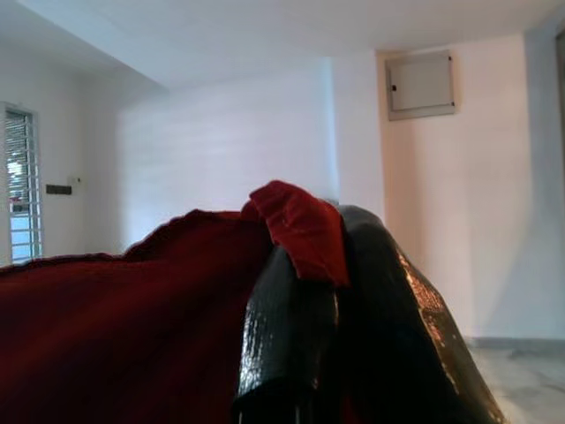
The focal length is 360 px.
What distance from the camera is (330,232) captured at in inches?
2.90

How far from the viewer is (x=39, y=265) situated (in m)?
0.120

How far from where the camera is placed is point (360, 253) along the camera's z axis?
0.223ft

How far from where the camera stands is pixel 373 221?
0.255 feet

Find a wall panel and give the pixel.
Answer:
(423, 84)

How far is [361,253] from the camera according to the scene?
0.068 metres

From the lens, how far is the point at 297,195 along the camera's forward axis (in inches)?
3.43

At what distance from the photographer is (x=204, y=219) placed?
11.8 centimetres

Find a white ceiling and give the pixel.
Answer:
[266,36]

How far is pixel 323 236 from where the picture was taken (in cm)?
7.2
